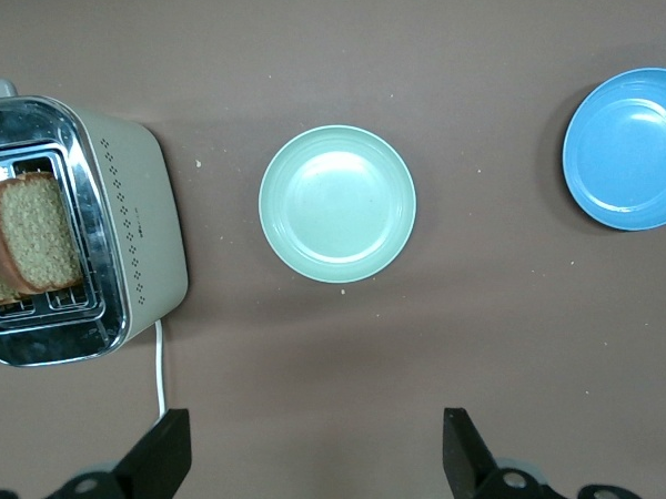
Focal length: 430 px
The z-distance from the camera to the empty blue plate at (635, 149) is 53.1 centimeters.
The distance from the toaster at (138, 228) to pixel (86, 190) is 7.0 centimeters.
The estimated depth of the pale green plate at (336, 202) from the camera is 56.2 centimeters.
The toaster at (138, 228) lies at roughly 45.4 centimeters from the camera.
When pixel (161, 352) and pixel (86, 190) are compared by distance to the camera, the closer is pixel (86, 190).
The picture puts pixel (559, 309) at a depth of 57.7 centimeters.
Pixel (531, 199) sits 55.6 centimeters from the camera.
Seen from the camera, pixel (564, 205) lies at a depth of 55.5 centimeters.
